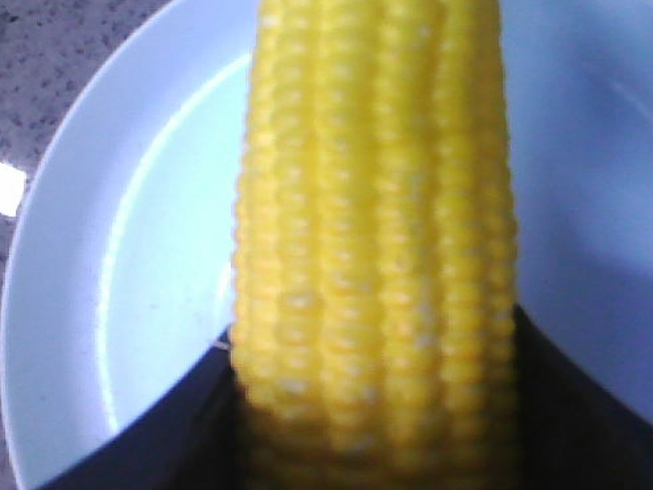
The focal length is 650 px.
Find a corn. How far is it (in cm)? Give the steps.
Pixel: (377, 192)
Edge pixels: (237, 205), (513, 204)
Span in the image = √((513 - 237)² + (205 - 204)²) = 276 px
Physical span ≈ 4.2 cm
Distance from the camera = focal length × physical span / span in the image = 650 × 4.2 / 276 = 9.9 cm
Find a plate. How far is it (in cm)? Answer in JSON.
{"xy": [648, 219], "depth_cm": 14.3}
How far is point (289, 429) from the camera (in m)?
0.079
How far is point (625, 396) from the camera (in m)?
0.141
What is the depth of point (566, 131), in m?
0.149
